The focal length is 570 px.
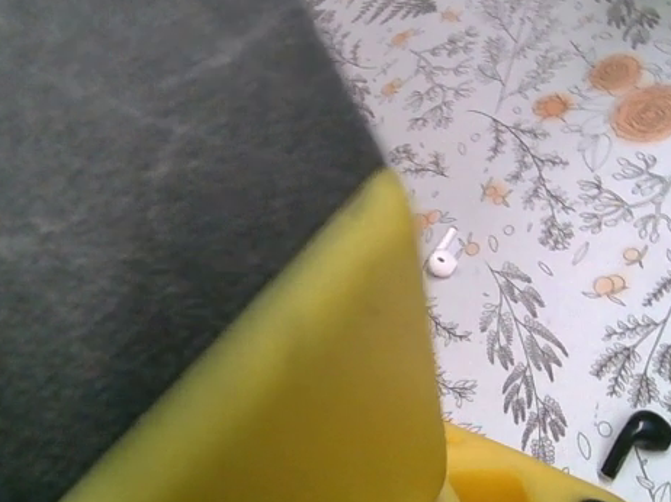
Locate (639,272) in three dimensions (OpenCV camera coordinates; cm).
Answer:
(14.4, 1.0, 27.7)

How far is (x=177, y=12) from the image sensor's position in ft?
0.134

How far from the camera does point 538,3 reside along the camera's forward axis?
0.408 meters

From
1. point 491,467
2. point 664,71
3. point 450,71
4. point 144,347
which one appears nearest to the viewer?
point 144,347

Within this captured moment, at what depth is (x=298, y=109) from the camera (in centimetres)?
4.3

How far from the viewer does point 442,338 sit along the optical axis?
313mm

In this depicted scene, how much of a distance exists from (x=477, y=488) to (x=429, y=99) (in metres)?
0.376

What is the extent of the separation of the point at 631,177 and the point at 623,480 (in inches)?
6.00

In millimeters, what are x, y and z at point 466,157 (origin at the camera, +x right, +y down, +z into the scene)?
(84, -61, 369)

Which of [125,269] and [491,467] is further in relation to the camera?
[491,467]

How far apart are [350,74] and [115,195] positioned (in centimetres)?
47.0

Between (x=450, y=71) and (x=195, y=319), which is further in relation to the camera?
(x=450, y=71)

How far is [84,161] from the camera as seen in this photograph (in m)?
0.037

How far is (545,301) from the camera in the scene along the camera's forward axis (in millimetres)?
294

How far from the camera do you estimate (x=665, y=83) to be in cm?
32.2

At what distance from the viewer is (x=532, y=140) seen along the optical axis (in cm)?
34.9

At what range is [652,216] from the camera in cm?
28.8

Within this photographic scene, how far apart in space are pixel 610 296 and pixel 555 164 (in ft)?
0.294

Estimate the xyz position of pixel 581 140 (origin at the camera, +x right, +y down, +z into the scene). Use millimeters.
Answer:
(141, -64, 331)

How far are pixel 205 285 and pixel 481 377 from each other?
272 millimetres

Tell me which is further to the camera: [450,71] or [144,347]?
[450,71]

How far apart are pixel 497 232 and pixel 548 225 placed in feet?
0.090

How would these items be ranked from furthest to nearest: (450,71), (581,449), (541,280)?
(450,71)
(541,280)
(581,449)
